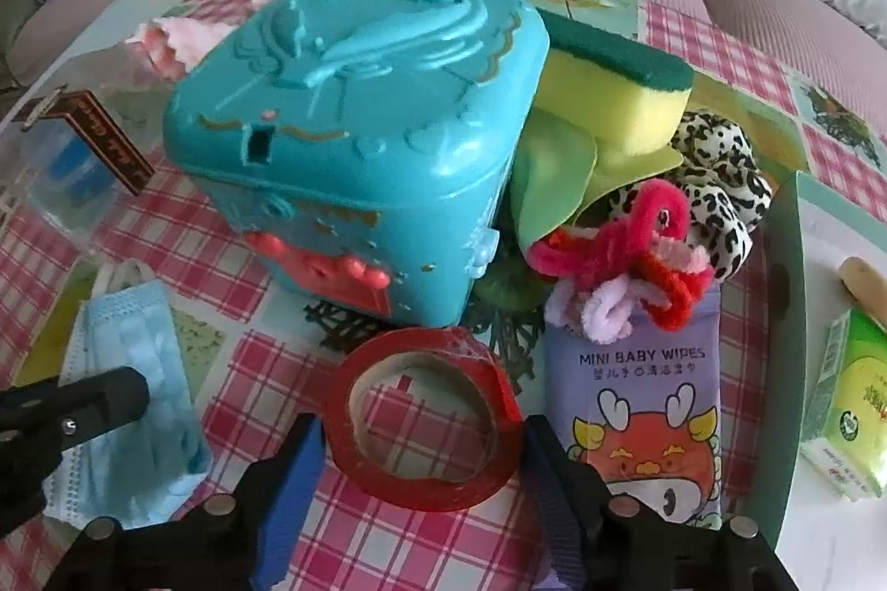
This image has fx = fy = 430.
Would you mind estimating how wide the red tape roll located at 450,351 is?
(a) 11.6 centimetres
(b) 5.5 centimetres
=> (b)
